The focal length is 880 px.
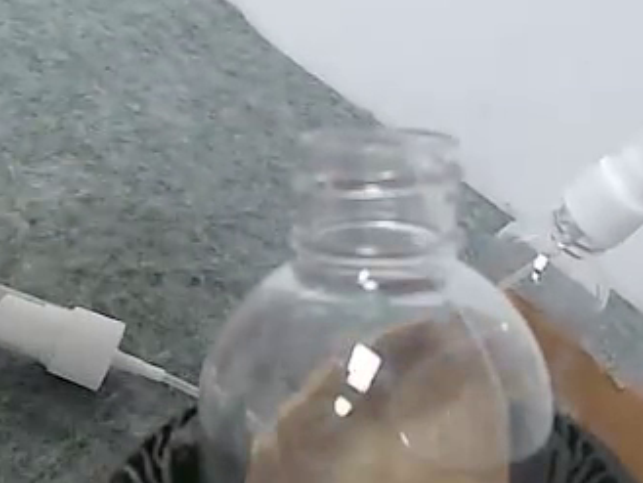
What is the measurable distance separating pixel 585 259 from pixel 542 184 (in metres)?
0.19

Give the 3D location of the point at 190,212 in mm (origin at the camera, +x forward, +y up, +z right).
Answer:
(365, 12, -53)

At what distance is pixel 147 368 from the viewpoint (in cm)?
29.7

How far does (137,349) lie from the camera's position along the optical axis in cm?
30.4

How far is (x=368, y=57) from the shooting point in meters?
0.48

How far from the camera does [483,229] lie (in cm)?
44.9

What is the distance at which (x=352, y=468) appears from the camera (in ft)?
0.35

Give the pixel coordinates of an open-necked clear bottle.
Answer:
(372,423)

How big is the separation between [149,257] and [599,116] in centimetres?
23.4

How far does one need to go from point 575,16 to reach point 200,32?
0.19 metres

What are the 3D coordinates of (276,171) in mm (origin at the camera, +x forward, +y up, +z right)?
(408, 32, -21)

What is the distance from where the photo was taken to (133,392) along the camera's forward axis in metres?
0.29

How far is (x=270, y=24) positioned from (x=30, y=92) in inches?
6.50

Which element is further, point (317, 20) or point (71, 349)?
point (317, 20)

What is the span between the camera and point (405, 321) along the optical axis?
11.4 cm

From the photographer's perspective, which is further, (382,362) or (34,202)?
(34,202)

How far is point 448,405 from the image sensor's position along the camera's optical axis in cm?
11.0

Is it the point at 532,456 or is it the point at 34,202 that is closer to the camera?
the point at 532,456
